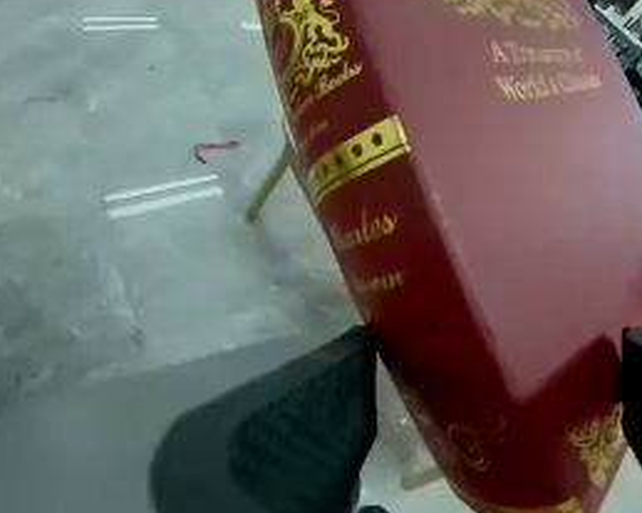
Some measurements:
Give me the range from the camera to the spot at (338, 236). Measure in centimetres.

That's 8.6 cm.

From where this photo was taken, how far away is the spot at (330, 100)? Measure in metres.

The spot at (330, 100) sits about 0.076 m away.

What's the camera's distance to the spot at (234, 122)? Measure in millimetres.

That's 1320 mm.

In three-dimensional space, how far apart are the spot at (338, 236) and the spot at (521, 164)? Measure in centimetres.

Somewhere around 4.6 cm.

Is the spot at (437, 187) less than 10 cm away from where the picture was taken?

Yes.

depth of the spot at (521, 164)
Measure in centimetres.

7.8 cm from the camera.

